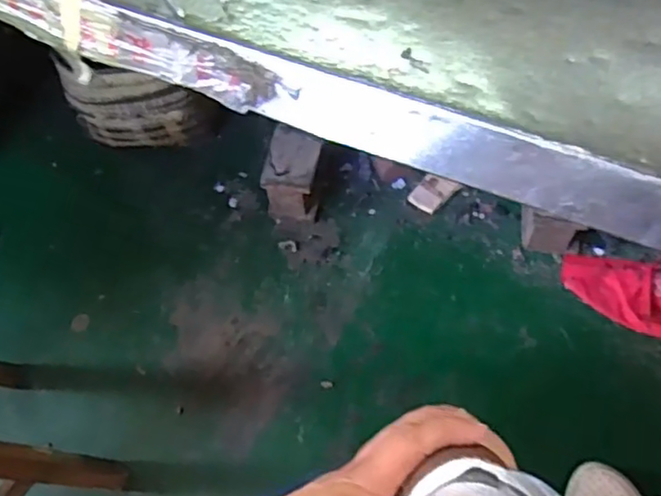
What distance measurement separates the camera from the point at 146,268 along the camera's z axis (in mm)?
1223

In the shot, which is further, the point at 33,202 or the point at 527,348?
the point at 33,202

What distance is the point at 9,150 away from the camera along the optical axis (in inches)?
52.59

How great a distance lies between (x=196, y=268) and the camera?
1.217 metres

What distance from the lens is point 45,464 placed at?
2.752 ft

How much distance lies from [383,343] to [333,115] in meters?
0.676

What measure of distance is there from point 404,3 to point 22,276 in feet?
3.261

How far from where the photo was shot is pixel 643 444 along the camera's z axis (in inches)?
40.71

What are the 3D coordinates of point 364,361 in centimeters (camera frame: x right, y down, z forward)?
(5.5, 18.8, 110.4)

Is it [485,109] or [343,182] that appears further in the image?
[343,182]

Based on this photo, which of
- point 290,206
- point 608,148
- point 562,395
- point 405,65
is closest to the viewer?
point 608,148

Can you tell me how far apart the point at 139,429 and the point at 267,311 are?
0.948 feet

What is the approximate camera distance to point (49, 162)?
1.332 metres

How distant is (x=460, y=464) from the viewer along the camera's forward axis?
34.0 centimetres

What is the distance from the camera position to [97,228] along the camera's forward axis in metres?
1.273

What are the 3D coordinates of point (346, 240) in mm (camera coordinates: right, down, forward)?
(28, -16, 1228)

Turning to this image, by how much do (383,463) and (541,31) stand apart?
0.346 meters

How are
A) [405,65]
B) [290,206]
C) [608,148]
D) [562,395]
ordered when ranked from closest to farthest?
[608,148], [405,65], [562,395], [290,206]

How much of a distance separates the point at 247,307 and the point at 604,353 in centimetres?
59.8

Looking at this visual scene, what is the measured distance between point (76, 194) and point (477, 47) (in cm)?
103.7

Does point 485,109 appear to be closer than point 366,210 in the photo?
Yes

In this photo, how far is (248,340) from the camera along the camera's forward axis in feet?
3.698

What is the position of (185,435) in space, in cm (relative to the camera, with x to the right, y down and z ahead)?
(-23.6, 30.1, 105.3)
